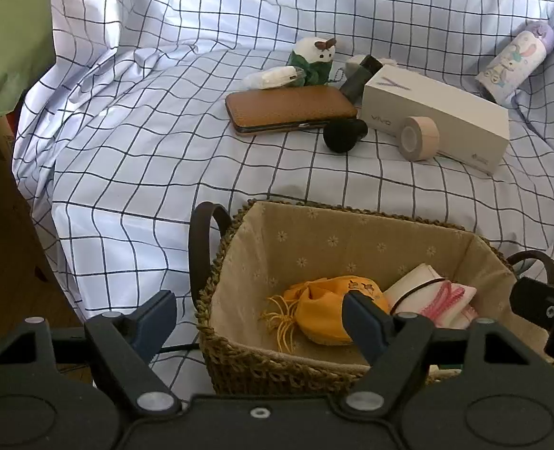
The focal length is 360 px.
As seen in the photo, which lies farther from the camera: the spot at pixel (434, 448) or the spot at pixel (517, 246)?
[A] the spot at pixel (517, 246)
[B] the spot at pixel (434, 448)
[A]
Along the viewing direction, how far away is the spot at pixel (13, 99)?
[A] 308 millimeters
[B] 472 millimeters
[C] 201 millimeters
[D] 131 millimeters
[A]
What is the true 3D distance from the spot at pixel (260, 70) to the spot at pixel (434, 448)?
[A] 777 millimeters
[B] 1632 millimeters
[C] 1126 millimeters
[D] 536 millimeters
[D]
Taking 100 millimeters as the threshold, is the spot at pixel (166, 157) beyond it from the camera?
[A] No
[B] Yes
[B]
Can you tell me which is farther away, the spot at pixel (260, 70) or the spot at pixel (541, 226)?
[A] the spot at pixel (260, 70)
[B] the spot at pixel (541, 226)
[A]
